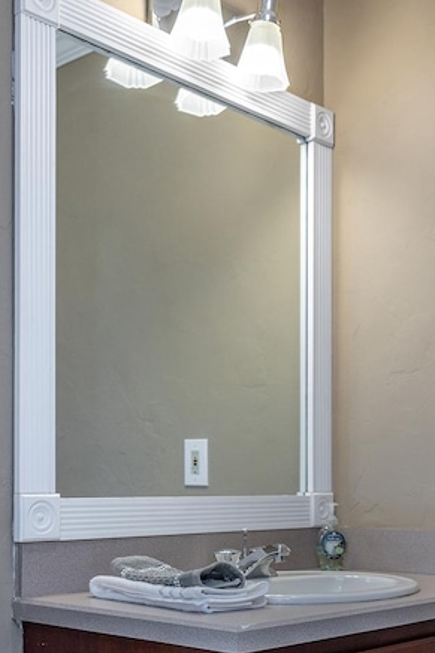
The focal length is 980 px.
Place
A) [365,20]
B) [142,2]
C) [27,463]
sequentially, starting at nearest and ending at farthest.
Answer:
[27,463] < [142,2] < [365,20]

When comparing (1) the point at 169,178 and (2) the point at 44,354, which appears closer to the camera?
(2) the point at 44,354

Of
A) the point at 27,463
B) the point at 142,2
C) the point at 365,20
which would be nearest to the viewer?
the point at 27,463

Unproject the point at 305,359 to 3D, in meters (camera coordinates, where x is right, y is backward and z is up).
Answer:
(0.21, -2.37, -0.08)

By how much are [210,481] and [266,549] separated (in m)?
0.20

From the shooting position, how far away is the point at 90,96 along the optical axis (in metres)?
1.97

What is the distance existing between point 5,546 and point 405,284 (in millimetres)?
1124

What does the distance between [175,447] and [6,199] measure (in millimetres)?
598

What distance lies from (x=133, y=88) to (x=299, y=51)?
593 millimetres

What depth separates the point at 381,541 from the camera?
221 cm

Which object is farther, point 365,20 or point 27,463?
point 365,20

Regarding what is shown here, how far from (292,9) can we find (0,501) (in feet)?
4.67

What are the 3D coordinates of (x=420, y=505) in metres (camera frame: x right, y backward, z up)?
(0.46, -2.19, -0.41)

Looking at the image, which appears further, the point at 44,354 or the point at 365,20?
the point at 365,20

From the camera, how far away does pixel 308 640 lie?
1426 millimetres

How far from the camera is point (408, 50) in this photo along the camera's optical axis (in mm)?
2393

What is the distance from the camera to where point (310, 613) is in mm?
1449

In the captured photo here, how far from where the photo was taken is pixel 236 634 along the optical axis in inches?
51.6

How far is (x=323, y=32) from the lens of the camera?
8.46 feet

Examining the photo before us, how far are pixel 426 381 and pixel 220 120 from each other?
741mm

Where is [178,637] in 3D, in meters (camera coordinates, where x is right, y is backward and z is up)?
(-0.06, -1.38, -0.45)

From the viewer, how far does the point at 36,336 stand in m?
1.79

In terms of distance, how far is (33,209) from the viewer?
1827mm
